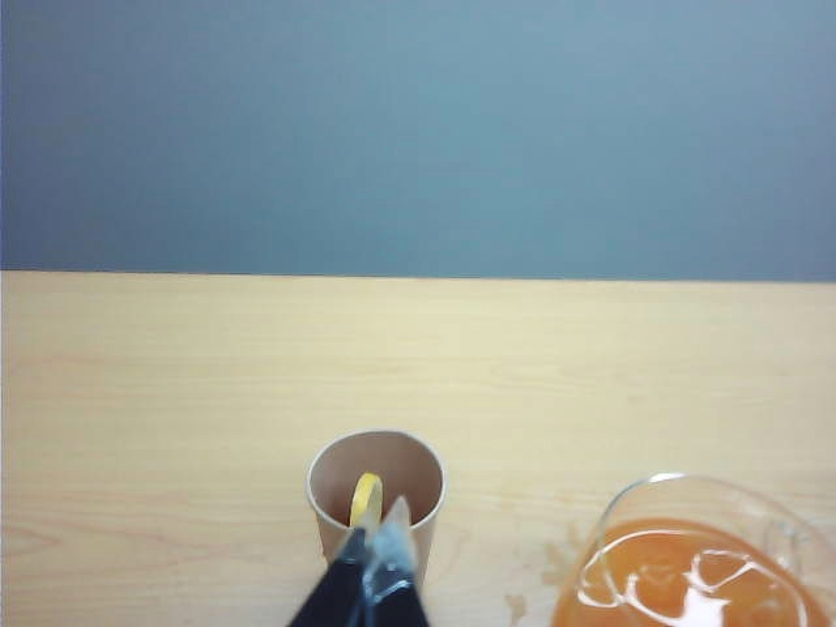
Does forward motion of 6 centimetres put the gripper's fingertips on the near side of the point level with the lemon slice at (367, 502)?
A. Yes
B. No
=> A. Yes
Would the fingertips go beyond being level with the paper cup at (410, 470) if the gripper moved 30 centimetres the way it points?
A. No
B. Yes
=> B. Yes
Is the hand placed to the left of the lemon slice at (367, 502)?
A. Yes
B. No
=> B. No
